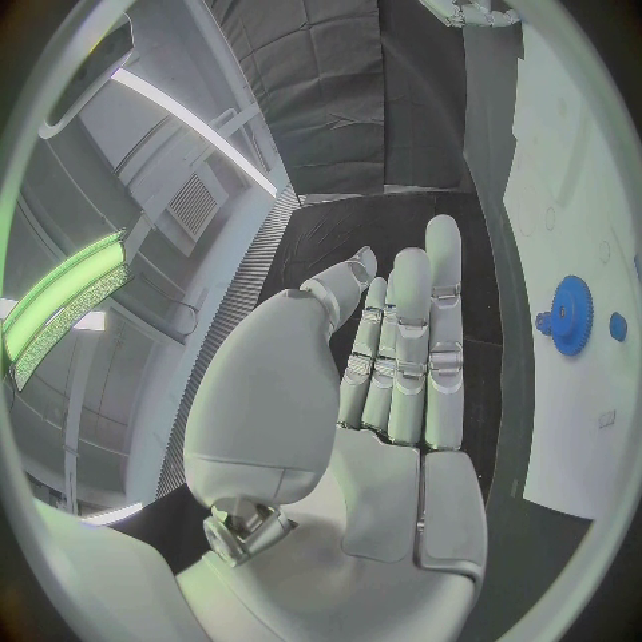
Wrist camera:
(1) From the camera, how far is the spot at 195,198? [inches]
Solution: about 52.8 inches
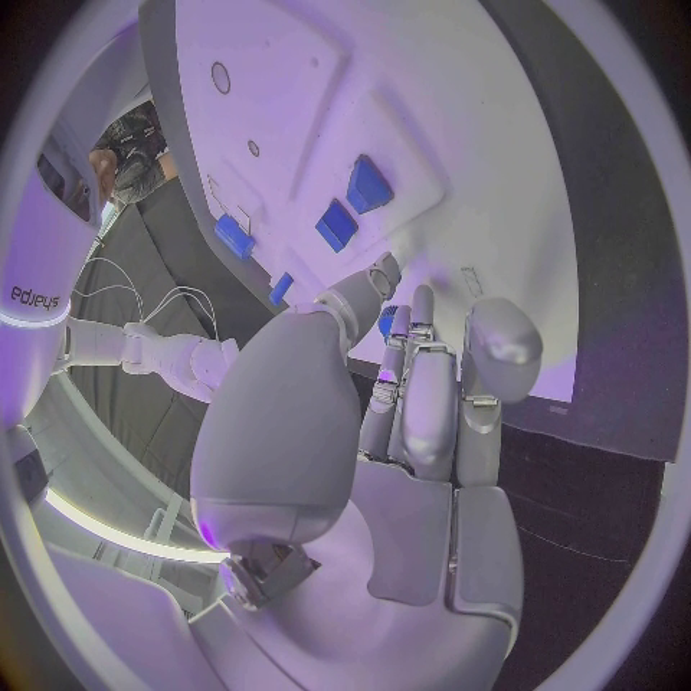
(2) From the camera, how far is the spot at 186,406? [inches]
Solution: about 39.7 inches
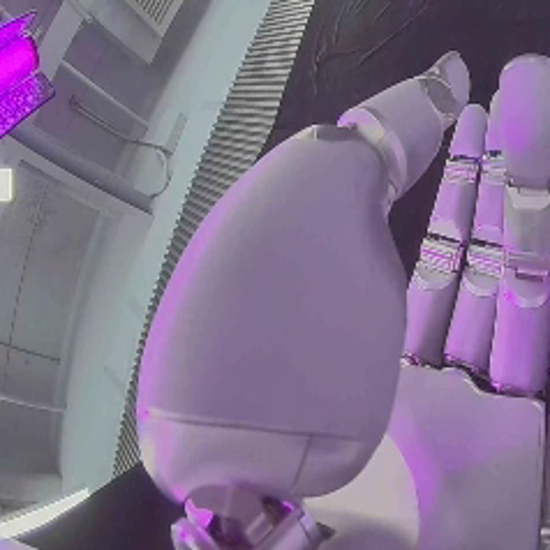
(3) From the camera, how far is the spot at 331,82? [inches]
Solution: about 37.5 inches
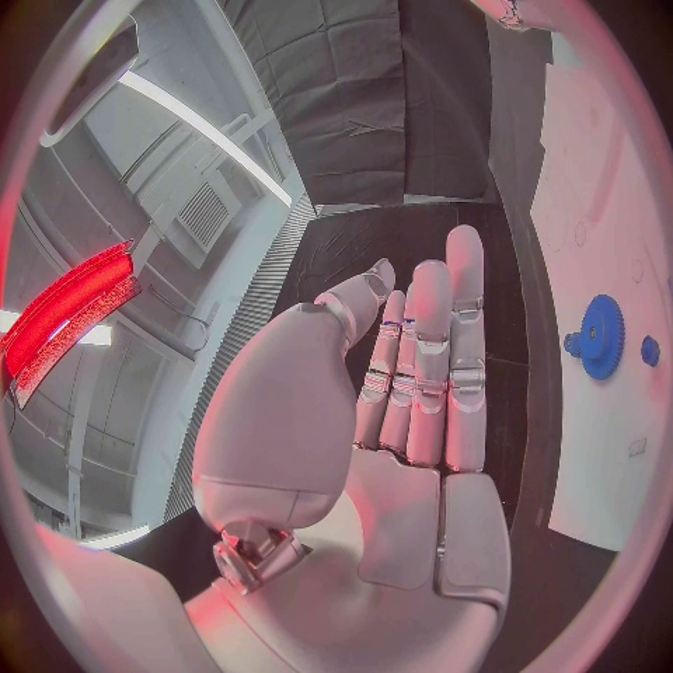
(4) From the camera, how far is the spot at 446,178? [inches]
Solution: about 32.0 inches
